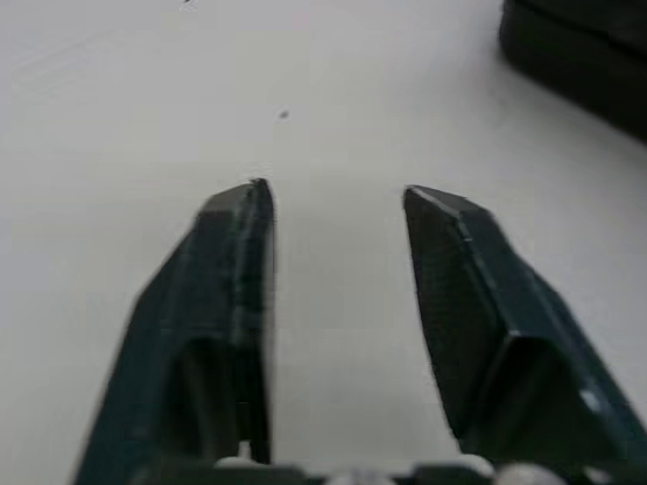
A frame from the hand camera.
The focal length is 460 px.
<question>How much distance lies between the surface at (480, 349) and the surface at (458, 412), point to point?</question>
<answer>around 0.5 in</answer>
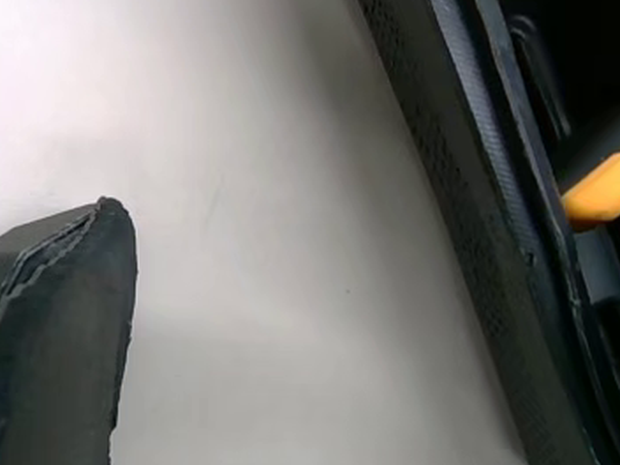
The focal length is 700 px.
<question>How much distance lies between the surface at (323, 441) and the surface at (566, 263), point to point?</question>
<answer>around 1.9 in</answer>
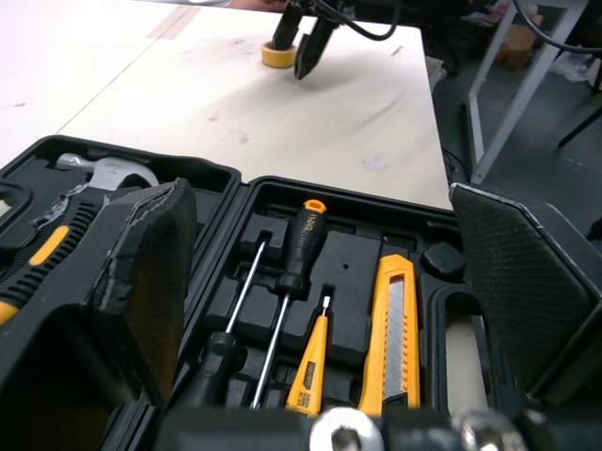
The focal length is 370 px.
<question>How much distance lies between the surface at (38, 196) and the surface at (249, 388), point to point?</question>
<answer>around 8.7 in</answer>
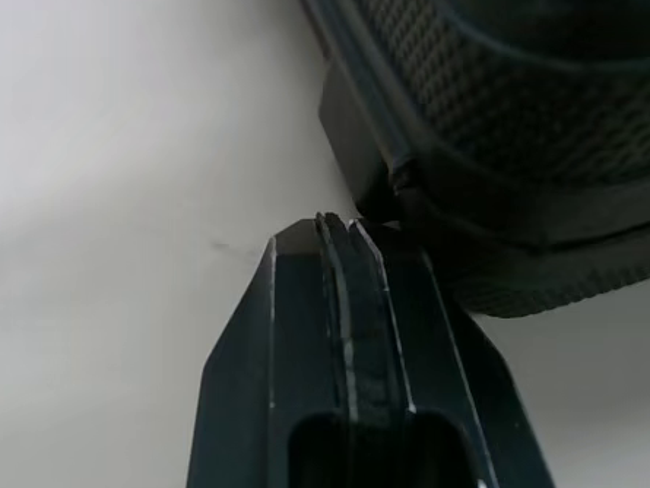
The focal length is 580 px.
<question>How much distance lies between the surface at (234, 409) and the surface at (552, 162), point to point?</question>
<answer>around 1.6 in</answer>
